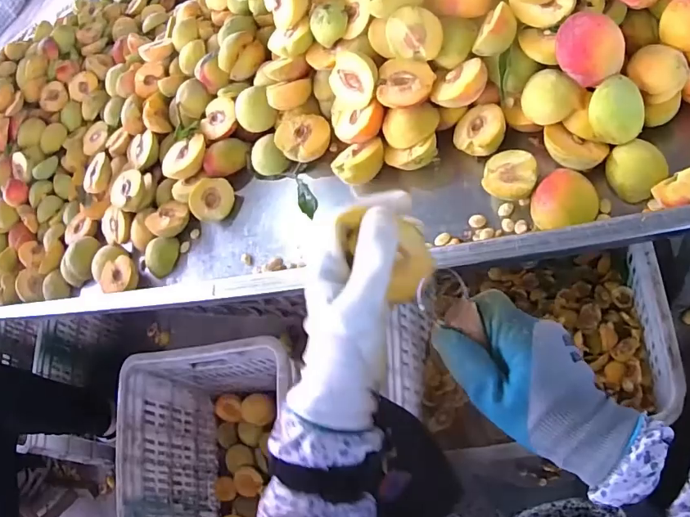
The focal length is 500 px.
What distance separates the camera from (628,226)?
0.359 metres

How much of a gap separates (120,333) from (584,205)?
1209mm

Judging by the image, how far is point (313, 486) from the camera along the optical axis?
33.3 cm

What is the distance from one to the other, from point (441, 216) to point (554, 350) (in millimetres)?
226

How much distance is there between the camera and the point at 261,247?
0.591m

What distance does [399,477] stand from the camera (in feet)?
1.202

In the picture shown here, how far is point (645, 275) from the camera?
1.696 ft

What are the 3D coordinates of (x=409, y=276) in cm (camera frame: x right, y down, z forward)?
(4.5, 1.3, 35.1)

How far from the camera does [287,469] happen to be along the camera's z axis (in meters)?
0.340

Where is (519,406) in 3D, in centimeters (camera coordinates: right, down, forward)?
(10.7, 9.6, 29.5)

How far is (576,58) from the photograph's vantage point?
0.387 metres

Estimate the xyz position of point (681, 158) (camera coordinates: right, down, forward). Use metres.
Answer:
(0.348, -0.103, 0.433)

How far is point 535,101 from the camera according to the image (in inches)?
17.36

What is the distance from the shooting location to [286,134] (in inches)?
23.64

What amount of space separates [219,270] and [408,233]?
325mm

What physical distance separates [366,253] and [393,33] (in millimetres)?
255
